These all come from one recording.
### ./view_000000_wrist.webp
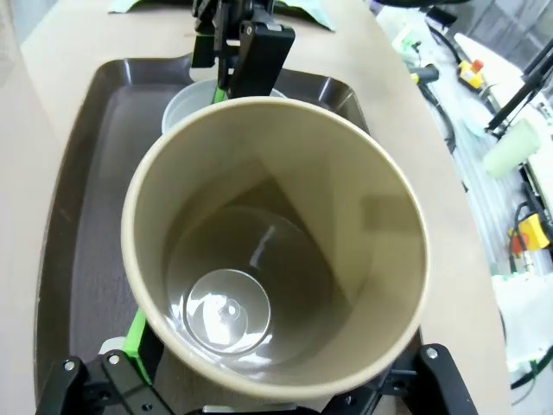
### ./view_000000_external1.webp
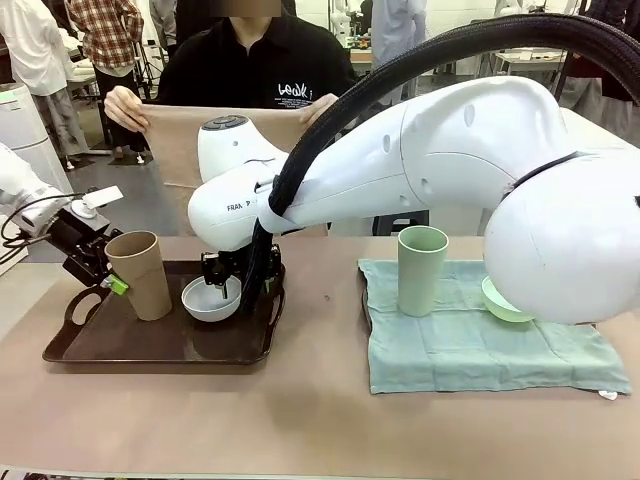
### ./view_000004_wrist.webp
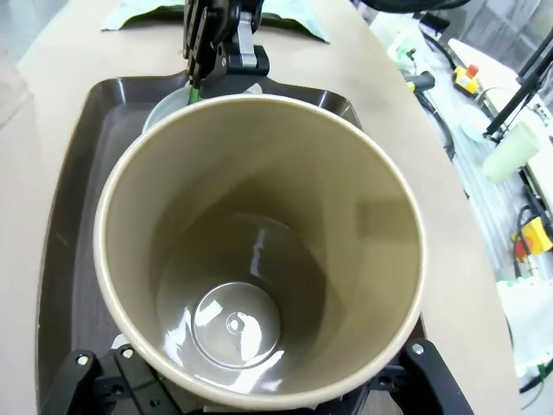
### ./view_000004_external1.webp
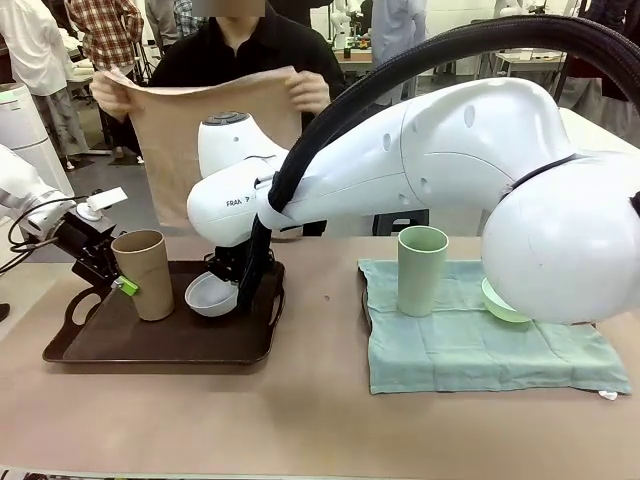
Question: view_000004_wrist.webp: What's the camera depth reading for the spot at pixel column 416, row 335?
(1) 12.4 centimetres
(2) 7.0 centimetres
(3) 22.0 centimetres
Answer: 3

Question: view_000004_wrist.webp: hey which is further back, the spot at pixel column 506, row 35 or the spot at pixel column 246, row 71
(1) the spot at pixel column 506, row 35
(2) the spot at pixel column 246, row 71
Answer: 1

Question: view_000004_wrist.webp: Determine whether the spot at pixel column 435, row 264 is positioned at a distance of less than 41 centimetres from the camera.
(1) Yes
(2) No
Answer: 1

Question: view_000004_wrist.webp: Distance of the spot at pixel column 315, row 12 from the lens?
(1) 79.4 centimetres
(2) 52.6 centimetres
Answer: 2

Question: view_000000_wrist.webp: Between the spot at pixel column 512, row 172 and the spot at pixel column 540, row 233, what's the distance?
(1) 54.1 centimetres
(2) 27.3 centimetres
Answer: 2

